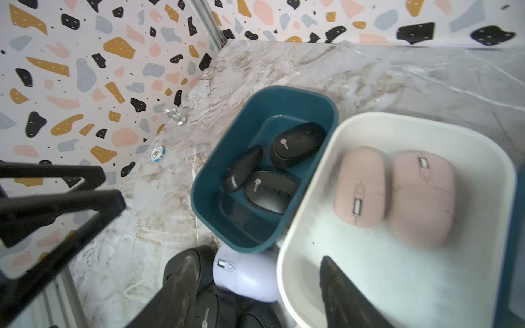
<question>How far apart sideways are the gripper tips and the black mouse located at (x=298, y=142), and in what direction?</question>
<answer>63mm to the right, approximately.</answer>
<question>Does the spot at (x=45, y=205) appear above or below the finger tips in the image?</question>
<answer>In the image, the spot at (x=45, y=205) is above the finger tips.</answer>
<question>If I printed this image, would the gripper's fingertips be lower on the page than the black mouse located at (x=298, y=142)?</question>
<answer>Yes.</answer>
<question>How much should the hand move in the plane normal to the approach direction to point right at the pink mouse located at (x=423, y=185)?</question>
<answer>The gripper should go 187mm to the right and 26mm down.</answer>
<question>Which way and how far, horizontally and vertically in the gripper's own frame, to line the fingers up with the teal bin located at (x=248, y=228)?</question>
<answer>To center the teal bin located at (x=248, y=228) on the tool axis, the gripper moves 17mm to the left and 131mm down.</answer>
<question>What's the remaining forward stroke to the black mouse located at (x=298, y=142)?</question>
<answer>The black mouse located at (x=298, y=142): 222mm.</answer>
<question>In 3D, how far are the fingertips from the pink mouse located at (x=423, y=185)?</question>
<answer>roughly 221mm</answer>
